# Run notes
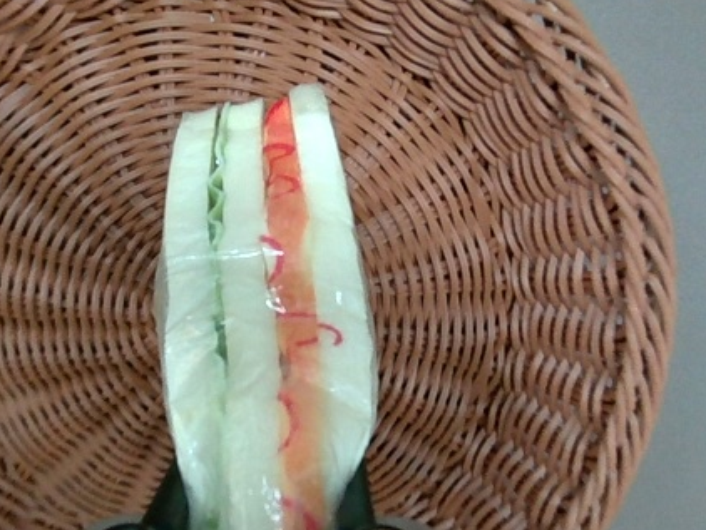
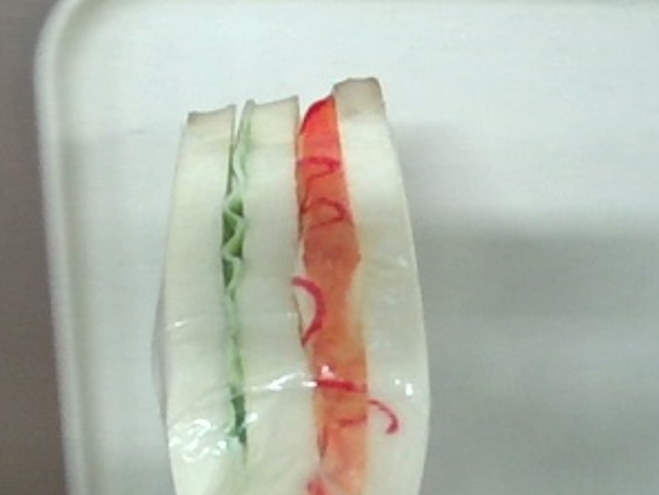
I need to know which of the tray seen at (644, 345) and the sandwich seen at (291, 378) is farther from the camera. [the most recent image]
The tray
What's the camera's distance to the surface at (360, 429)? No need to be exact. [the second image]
13 cm
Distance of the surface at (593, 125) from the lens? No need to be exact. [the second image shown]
26 cm
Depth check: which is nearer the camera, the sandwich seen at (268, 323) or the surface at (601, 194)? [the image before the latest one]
The sandwich seen at (268, 323)
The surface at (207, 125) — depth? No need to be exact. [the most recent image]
18 cm
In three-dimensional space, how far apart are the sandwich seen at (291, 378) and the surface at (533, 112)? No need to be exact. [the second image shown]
16 cm
